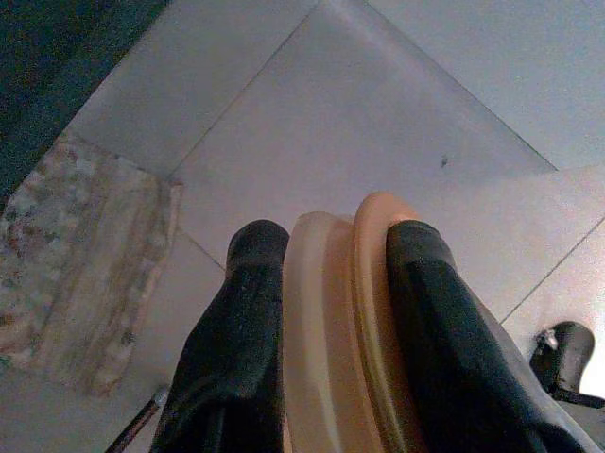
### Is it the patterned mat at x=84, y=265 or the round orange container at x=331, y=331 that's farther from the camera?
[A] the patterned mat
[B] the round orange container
A

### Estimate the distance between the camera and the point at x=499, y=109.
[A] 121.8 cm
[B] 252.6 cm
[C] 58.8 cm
C

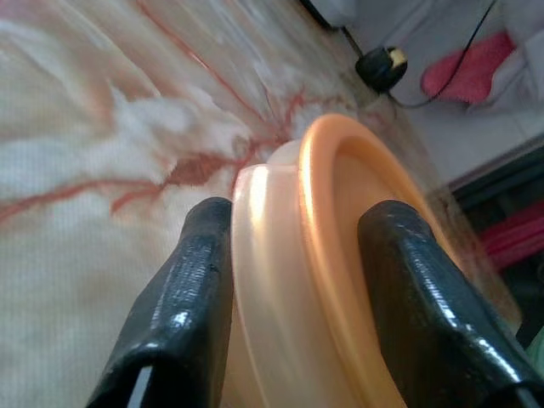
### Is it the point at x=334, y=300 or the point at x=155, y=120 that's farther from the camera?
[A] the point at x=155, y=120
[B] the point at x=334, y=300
A

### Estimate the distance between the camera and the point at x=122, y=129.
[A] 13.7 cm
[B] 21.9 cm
A

